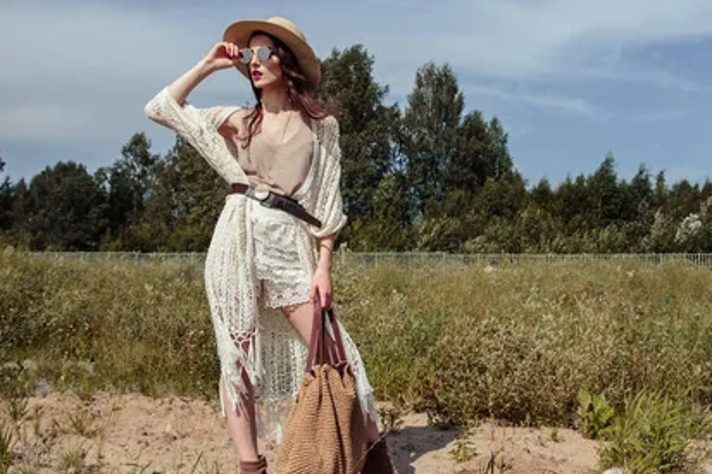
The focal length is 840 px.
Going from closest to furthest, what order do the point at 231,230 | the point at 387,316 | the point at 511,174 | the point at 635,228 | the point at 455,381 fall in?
the point at 231,230 → the point at 455,381 → the point at 387,316 → the point at 635,228 → the point at 511,174

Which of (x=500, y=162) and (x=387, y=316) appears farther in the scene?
(x=500, y=162)

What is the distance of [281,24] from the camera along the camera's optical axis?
147 inches

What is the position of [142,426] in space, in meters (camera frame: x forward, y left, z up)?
(5.14, 1.26, -1.12)

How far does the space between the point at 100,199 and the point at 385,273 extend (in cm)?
5044

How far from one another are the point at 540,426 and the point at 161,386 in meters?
2.59

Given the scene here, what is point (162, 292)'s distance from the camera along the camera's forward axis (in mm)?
8722

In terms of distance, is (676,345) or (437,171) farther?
(437,171)

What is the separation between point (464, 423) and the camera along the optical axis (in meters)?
4.94

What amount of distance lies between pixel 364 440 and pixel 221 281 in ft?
3.08

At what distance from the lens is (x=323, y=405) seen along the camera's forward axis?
3.61 m

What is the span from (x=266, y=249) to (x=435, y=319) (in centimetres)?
301

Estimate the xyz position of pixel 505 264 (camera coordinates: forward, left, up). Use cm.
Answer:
(1459, -261, -48)

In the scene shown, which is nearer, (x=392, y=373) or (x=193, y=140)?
(x=193, y=140)

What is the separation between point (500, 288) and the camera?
34.2 feet

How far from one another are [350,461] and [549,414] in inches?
68.6

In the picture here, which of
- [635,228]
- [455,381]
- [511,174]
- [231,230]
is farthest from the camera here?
[511,174]

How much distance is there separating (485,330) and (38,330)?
4.07 m

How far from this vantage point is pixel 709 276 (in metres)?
13.1

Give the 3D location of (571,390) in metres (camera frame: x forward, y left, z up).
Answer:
(5.03, -1.29, -0.92)

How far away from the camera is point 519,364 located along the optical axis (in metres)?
4.96

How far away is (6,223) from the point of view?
6401cm

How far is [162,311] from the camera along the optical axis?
288 inches
